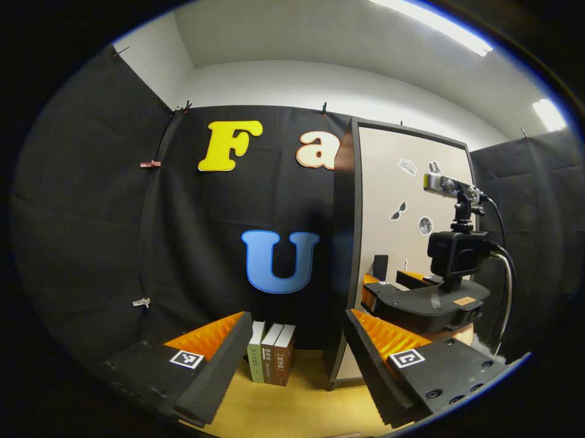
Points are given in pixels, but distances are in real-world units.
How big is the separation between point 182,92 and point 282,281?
144.5cm

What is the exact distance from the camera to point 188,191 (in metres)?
0.794

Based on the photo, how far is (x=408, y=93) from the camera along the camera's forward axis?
40.08 inches

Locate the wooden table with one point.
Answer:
[298, 407]

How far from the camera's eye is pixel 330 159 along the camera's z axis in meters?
0.888

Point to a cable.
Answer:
[509, 286]

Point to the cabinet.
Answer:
(407,201)

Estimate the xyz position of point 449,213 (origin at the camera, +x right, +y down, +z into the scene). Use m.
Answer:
(0.426, -0.018, 0.405)

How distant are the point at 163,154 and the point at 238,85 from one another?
696mm

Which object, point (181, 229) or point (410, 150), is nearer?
point (410, 150)

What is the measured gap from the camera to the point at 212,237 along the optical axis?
805mm

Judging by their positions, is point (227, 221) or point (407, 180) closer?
point (407, 180)

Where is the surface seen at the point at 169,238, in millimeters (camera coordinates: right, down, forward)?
(-558, 96, 757)

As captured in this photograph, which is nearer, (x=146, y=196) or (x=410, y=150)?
(x=410, y=150)

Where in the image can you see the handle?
(380, 266)

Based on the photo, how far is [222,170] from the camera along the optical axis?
2.731 feet

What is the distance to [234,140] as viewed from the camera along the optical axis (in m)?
0.853

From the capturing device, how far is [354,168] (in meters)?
0.432

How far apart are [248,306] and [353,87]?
1.639 meters

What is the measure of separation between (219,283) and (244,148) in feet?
2.353

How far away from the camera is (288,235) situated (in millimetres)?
843
